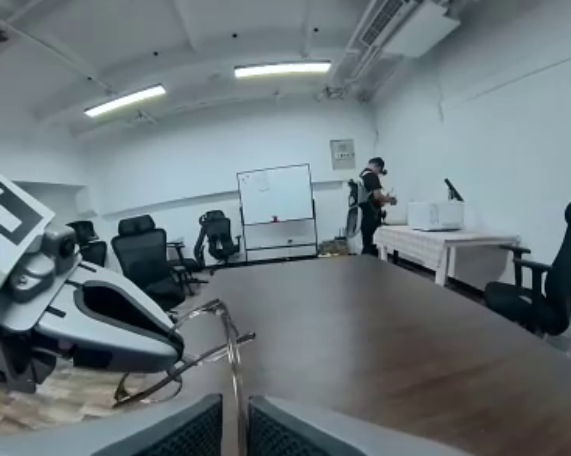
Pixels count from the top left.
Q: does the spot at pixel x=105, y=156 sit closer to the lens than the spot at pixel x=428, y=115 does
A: no
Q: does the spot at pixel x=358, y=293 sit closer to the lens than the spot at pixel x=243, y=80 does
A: yes
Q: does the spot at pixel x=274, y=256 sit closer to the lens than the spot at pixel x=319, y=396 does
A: no
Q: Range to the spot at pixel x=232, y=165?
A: 13.9 feet
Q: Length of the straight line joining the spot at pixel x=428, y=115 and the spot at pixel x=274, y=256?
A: 10.6 feet
